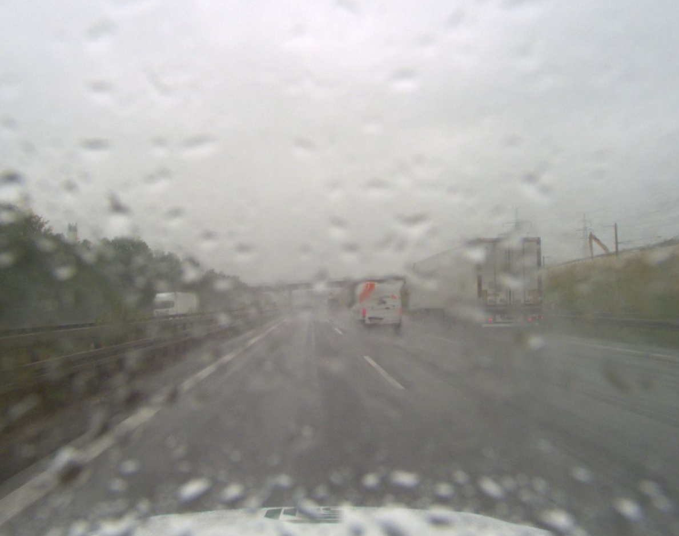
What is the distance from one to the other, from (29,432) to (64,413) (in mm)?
1180

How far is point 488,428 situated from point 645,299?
37.4 feet

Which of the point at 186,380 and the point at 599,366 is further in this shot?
the point at 599,366

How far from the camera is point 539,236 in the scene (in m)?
20.5

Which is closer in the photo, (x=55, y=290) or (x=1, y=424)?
(x=1, y=424)

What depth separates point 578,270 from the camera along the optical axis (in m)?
21.8

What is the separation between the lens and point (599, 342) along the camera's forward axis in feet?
70.0

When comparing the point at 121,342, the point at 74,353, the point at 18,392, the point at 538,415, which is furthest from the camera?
the point at 538,415

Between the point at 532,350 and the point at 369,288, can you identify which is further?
the point at 369,288

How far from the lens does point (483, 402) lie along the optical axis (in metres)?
21.6

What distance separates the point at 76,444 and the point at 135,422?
129cm

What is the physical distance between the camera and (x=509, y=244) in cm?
2225

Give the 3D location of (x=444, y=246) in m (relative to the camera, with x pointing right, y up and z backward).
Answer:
(4.07, 0.77, -22.42)

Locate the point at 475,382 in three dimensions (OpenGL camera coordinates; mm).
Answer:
(5214, -4446, -21792)

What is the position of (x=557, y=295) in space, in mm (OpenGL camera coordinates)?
(8332, -1123, -22081)

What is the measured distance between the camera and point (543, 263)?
22.3m

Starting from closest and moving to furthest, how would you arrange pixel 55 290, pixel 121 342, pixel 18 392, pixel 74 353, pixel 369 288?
pixel 18 392, pixel 74 353, pixel 121 342, pixel 369 288, pixel 55 290

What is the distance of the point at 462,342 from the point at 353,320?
529 cm

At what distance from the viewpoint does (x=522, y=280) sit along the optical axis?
73.0 ft

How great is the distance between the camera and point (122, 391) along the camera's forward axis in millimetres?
9599

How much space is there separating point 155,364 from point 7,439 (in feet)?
24.2

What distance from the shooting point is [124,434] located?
633cm

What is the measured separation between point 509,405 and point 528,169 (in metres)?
8.98
